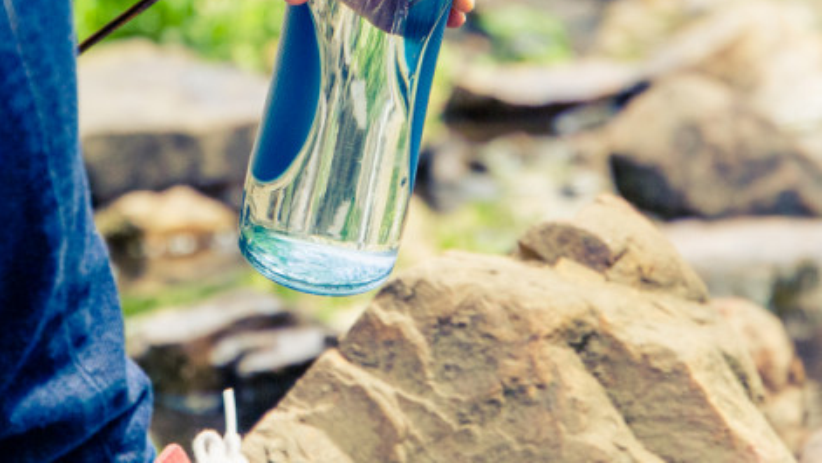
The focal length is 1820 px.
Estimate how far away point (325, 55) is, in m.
0.735
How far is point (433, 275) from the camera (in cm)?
84.0
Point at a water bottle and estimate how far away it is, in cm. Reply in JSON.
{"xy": [365, 34], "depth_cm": 73.1}
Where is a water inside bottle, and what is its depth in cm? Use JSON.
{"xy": [353, 128], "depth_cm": 74.1}
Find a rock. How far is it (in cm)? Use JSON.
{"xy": [533, 364], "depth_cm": 79.7}
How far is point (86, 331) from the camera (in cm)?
61.9
